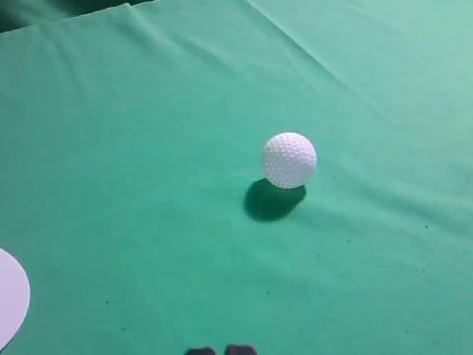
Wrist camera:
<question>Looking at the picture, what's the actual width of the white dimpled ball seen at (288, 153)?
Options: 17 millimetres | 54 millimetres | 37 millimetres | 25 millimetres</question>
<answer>37 millimetres</answer>
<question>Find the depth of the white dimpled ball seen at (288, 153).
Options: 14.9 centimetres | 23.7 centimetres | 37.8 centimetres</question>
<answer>37.8 centimetres</answer>
